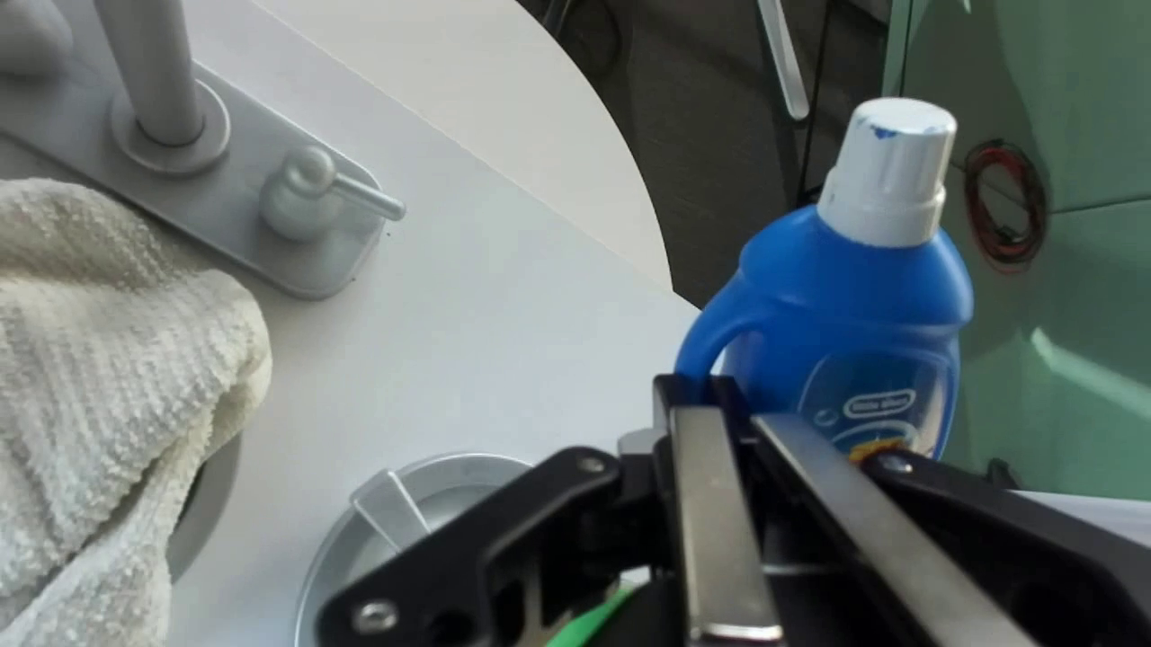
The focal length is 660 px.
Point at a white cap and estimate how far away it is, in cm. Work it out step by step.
Location: (881, 200)
Opposite edges: (870, 245), (906, 99)
Apparent size = sqrt((906 - 870)^2 + (245 - 99)^2) = 150 px
True size ≈ 2.8 cm
Distance = focal length * true size / apparent size = 660 * 2.8 / 150 = 12.3 cm
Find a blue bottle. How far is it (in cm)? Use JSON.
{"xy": [837, 315], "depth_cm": 13.4}
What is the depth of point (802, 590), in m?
0.086
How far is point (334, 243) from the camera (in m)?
0.257
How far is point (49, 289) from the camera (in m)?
0.218
